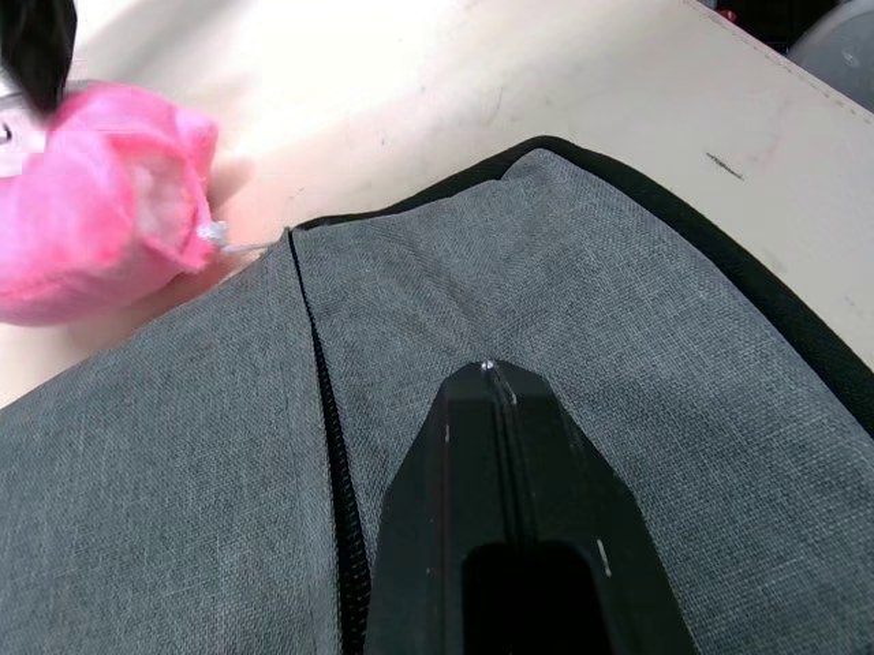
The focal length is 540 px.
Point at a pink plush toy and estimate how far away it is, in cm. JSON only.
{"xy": [104, 212], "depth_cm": 14.1}
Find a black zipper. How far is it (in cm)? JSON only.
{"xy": [353, 569], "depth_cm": 8.7}
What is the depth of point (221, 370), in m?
0.11
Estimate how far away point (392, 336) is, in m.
0.11
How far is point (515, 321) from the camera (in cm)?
10.7
